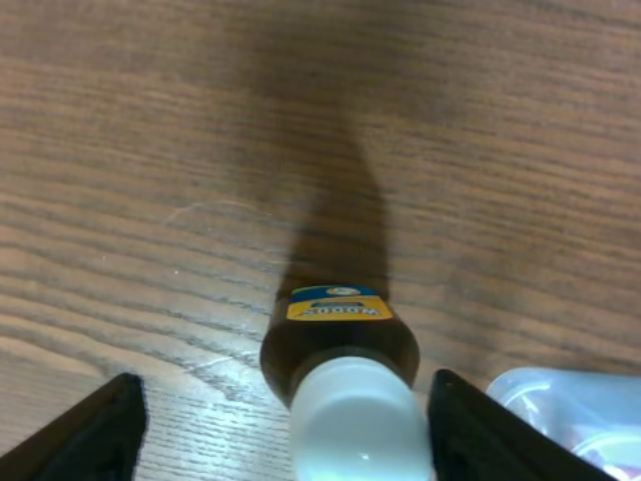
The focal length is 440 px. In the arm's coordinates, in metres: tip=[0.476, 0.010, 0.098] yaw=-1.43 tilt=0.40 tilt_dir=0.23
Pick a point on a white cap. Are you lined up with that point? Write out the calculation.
White cap: at (359, 440)
Going straight down, the gripper lands at: (282, 301)
Offset right in the picture ≈ 0.018 m
Offset up in the picture ≈ -0.004 m
Picture right, in the arm's axes = (cos(yaw), sin(yaw)) = (cos(-1.43), sin(-1.43)) = (0.140, -0.990)
Picture up, in the arm's axes = (-sin(yaw), cos(yaw)) = (0.990, 0.140)
Move = offset right · picture right + offset up · picture up = 0.018 · (0.140, -0.990) + (-0.004) · (0.990, 0.140) = (-0.001, -0.018) m
Goal = tip + move = (0.476, 0.010) + (-0.001, -0.018) = (0.475, -0.008) m
Distance to move = √((-0.001)² + (-0.018)²) = 0.018 m
Lined up (within 0.02 m)? 0.018 < 0.02, so yes
